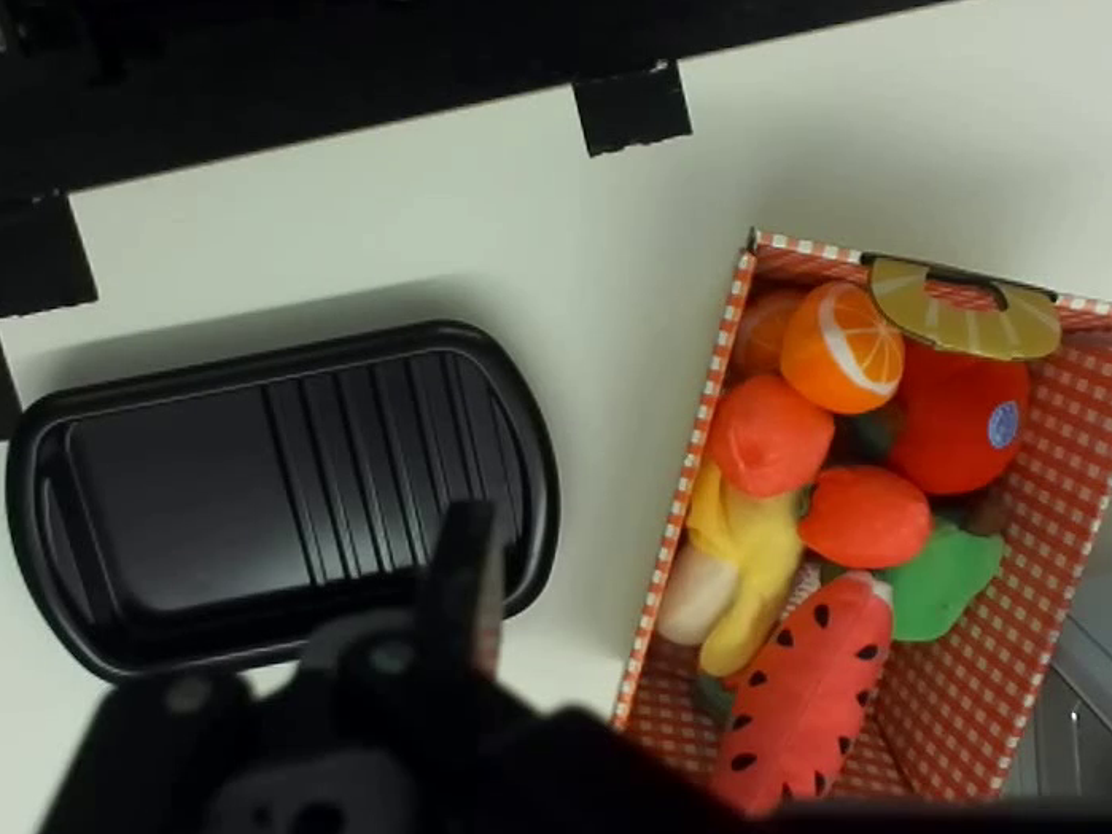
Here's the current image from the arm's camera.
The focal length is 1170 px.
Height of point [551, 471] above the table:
0.9 in
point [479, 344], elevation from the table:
1.0 in
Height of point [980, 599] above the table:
2.2 in
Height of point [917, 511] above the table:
3.5 in
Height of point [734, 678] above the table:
2.3 in
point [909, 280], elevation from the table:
4.5 in
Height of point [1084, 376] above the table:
3.0 in
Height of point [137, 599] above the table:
0.0 in
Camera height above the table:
21.8 in
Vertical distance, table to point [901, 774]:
1.8 in
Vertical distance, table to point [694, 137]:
0.0 in
